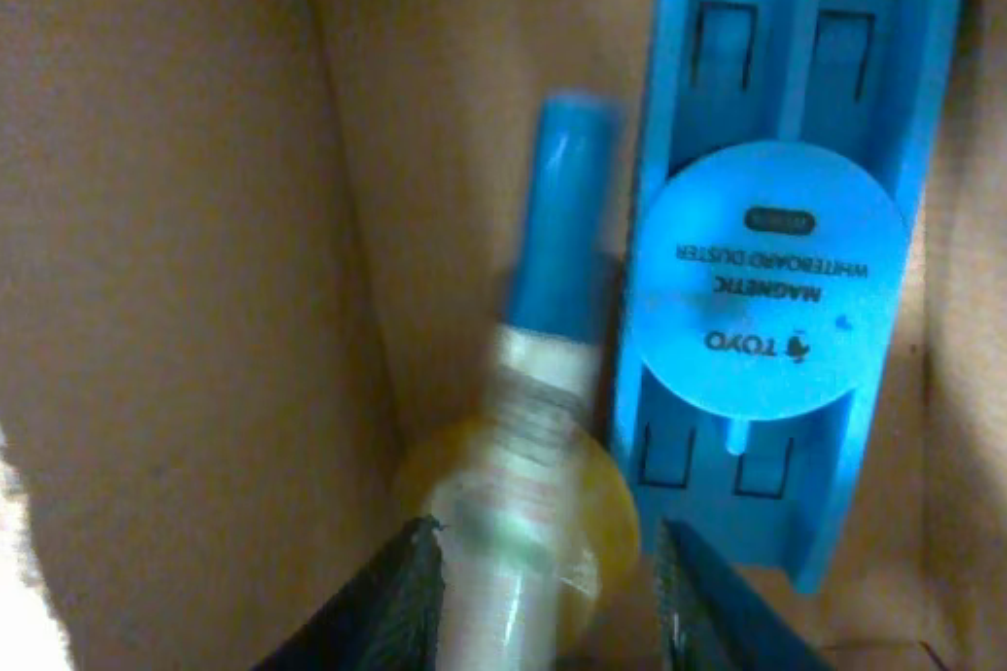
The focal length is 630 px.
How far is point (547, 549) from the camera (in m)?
0.125
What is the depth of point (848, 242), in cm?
11.6
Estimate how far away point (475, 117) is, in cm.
14.5
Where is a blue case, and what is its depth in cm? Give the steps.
Position in the image: (796, 78)
Edge pixels: (630, 242), (898, 284)
Span in the image = sqrt((898 - 630)^2 + (284 - 242)^2) = 271 px
True span ≈ 5.1 cm
Distance = focal length * true span / span in the image = 630 * 5.1 / 271 = 11.9 cm
